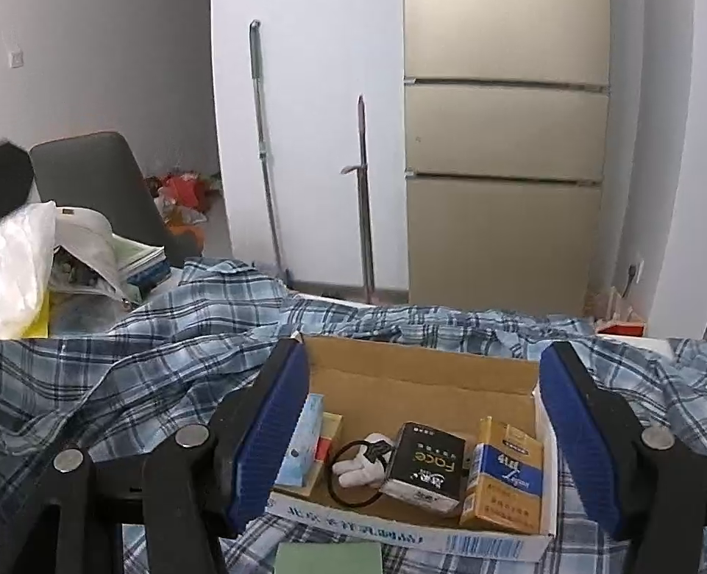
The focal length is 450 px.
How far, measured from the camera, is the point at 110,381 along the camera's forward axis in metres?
0.390

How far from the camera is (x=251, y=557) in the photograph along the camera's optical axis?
269 millimetres

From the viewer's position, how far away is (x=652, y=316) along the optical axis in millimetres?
1216

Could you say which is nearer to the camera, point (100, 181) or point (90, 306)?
point (90, 306)

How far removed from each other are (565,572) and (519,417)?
6.20 inches

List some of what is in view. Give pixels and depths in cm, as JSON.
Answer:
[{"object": "open cardboard box", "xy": [422, 372], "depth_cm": 41.9}, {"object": "fridge", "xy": [507, 57], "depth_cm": 93.4}, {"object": "yellow pack", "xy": [502, 479], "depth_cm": 27.7}, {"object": "black box", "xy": [425, 464], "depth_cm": 28.8}, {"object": "blue plaid shirt", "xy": [77, 386], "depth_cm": 38.4}]

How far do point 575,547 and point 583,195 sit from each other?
99.0 cm

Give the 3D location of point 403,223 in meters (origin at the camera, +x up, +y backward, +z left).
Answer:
(0.252, -1.766, -0.196)

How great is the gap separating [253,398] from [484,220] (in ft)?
3.728

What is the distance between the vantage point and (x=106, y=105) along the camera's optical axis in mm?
2506

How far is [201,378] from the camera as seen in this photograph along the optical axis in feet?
1.388

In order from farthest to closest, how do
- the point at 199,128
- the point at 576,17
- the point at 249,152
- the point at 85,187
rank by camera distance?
the point at 199,128 > the point at 249,152 > the point at 85,187 > the point at 576,17

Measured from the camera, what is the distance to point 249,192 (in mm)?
1914

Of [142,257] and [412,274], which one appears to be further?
[412,274]

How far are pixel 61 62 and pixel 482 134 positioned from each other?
8.254 ft

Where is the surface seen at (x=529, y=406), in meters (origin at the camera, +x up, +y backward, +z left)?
(-0.113, -0.381, -0.156)

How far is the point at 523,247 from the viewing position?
3.781ft

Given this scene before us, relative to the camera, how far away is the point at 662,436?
0.069 meters
